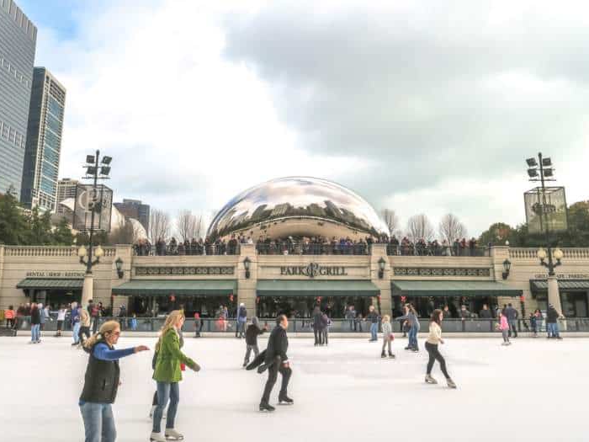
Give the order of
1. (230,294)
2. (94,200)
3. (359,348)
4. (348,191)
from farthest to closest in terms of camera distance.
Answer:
(348,191)
(230,294)
(94,200)
(359,348)

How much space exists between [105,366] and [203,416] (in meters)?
2.59

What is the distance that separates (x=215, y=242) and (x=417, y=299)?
49.4 feet

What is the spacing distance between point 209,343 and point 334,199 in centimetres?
2080

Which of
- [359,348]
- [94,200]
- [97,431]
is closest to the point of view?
[97,431]

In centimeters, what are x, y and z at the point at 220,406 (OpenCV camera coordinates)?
(-113, 284, 702)

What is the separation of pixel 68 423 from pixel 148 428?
3.69 ft

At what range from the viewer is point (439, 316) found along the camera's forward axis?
10.1 metres

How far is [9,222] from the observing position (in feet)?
128

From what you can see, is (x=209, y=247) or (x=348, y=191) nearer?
(x=209, y=247)

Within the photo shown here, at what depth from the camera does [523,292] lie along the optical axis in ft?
98.2

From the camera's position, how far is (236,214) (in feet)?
118

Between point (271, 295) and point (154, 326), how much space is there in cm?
740

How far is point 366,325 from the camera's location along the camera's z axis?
2317cm

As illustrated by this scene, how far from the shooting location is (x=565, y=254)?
1228 inches

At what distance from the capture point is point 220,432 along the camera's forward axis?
5562 millimetres

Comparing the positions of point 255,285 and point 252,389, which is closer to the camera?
point 252,389

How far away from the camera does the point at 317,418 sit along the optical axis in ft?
20.6

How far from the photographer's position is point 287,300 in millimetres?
28842

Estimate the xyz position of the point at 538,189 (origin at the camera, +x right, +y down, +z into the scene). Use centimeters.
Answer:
(1256, -160, 2401)

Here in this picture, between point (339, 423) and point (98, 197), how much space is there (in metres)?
21.2

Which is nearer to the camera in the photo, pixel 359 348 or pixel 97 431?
pixel 97 431

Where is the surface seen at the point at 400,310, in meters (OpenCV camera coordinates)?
(6.59, 5.57, 28.92)
